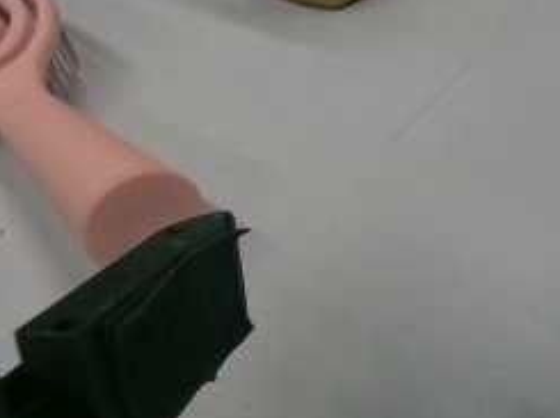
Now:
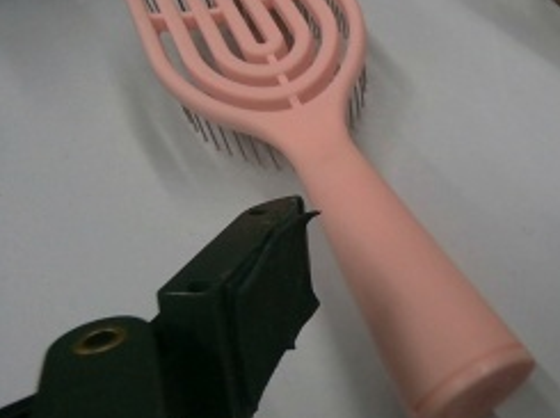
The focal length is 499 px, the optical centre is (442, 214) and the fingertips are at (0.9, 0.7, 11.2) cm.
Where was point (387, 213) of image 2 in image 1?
[70, 124]
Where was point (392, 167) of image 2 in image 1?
[111, 120]
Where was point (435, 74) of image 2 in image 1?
[155, 54]
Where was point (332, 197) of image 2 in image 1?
[17, 127]
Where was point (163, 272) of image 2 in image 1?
out of view
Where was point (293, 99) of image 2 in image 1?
out of view
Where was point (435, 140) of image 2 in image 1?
[153, 97]
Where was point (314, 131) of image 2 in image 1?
[5, 89]
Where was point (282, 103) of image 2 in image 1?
out of view
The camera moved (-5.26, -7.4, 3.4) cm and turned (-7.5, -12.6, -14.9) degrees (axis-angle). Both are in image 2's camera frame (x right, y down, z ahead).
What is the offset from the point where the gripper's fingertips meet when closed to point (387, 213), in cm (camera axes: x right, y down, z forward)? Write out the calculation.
Same point in image 1: (70, 124)
Lens distortion: small
Corrected for the turn = (70, 124) rotated by (7.5, 12.6, 14.9) degrees = (246, -3)
Disparity in y = -3 - 213 = -216 px
Pixels from centre = -3 - 214 = -217 px
Depth = (focal length * move down - pixels from centre * move ahead) / disparity = (499 * (-7.4) - (-217) * 3.4) / (-216) = (-3692.6 - (-737.8)) / (-216) = -2954.8 / (-216) = 13.7 cm
Right of the camera = (x - centre x) * depth / focal length = (387 - 442) * 13.7 / 499 = -1.5 cm
Down from the camera = (y - centre y) * depth / focal length = (213 - 214) * 13.7 / 499 = 0.0 cm
From the fingertips = (right, down, depth) - fingertips = (-1.5, 0.0, 13.7) - (0.9, 0.7, 11.2) = (-2.4, -0.7, 2.5) cm
Between the fingers? no
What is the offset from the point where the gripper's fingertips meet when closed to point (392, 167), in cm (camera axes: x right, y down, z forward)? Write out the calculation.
Same point in image 1: (111, 120)
Lens distortion: small
Corrected for the turn = (111, 120) rotated by (7.5, 12.6, 14.9) degrees = (280, 0)
Disparity in y = 0 - 167 = -167 px
Pixels from centre = 0 - 214 = -214 px
Depth = (focal length * move down - pixels from centre * move ahead) / disparity = (499 * (-7.4) - (-214) * 3.4) / (-167) = (-3692.6 - (-727.6)) / (-167) = -2965 / (-167) = 17.8 cm
Right of the camera = (x - centre x) * depth / focal length = (392 - 442) * 17.8 / 499 = -1.8 cm
Down from the camera = (y - centre y) * depth / focal length = (167 - 214) * 17.8 / 499 = -1.7 cm
From the fingertips = (right, down, depth) - fingertips = (-1.8, -1.7, 17.8) - (0.9, 0.7, 11.2) = (-2.7, -2.4, 6.6) cm
Between the fingers? no
